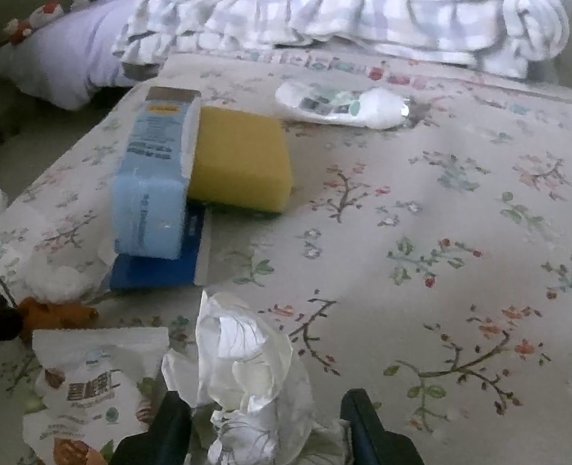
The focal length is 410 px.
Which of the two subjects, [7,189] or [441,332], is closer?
[441,332]

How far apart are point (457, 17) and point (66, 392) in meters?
0.421

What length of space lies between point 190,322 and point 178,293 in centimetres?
2.3

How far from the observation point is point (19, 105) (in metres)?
1.521

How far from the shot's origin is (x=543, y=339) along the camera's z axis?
0.161 m

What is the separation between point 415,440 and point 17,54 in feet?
5.307

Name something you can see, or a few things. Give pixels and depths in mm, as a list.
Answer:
- yellow sponge [238,159]: 236 mm
- white pouch [342,101]: 316 mm
- white snack bag [85,404]: 164 mm
- crumpled white wrapper [254,404]: 78 mm

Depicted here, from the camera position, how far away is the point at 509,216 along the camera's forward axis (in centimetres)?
22.3

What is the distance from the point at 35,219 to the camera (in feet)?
1.002

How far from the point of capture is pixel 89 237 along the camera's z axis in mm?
269

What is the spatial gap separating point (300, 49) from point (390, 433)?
450mm

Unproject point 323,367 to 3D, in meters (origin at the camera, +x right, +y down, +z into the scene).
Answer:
(0.017, 0.059, 0.171)

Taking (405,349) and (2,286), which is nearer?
(405,349)

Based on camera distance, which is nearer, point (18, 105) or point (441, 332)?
point (441, 332)

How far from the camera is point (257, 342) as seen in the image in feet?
0.290

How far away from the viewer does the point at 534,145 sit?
27.4 cm

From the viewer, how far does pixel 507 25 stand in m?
0.294

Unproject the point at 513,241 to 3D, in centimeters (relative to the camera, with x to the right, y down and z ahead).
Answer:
(13.1, 0.1, 20.8)
